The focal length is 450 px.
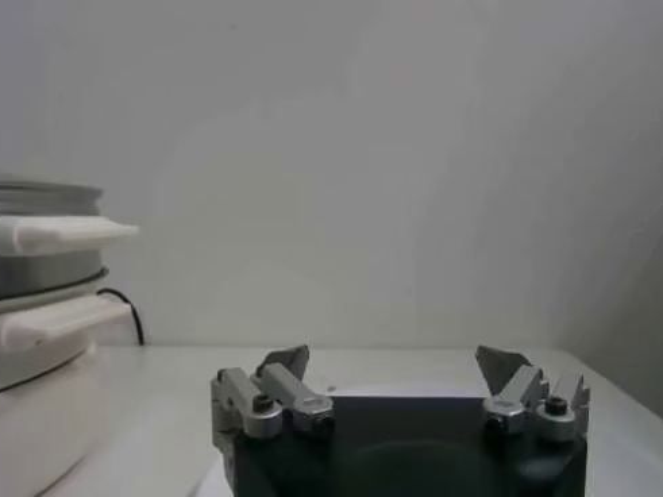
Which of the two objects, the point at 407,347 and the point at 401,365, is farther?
the point at 407,347

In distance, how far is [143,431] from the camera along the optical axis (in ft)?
1.431

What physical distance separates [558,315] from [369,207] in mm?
329

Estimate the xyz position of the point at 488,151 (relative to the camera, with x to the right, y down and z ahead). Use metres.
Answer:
(0.227, -0.139, 0.629)

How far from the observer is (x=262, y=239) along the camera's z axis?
0.664 metres

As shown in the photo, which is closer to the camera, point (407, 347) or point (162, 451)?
point (162, 451)

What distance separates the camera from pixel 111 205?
68.0cm

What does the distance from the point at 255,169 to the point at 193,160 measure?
90 millimetres

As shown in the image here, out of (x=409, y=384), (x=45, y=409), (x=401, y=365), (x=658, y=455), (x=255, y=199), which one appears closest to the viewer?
(x=45, y=409)

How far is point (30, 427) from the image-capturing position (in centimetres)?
31.8

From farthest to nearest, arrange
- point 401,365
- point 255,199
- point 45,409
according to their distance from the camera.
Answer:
point 255,199, point 401,365, point 45,409

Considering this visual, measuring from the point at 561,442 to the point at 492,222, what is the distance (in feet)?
1.773

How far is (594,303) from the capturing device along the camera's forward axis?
641 millimetres

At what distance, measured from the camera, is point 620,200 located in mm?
623

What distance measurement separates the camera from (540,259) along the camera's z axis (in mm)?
639

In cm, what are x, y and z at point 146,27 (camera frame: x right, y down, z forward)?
(-25.6, -30.8, 65.2)

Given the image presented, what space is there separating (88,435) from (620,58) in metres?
0.776

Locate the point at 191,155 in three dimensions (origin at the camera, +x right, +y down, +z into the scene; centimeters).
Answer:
(-19.9, -13.2, 66.2)

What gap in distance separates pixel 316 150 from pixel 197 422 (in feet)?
1.251

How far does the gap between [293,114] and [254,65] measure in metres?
0.086

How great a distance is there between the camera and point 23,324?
0.289m

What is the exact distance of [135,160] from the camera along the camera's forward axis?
2.202 ft
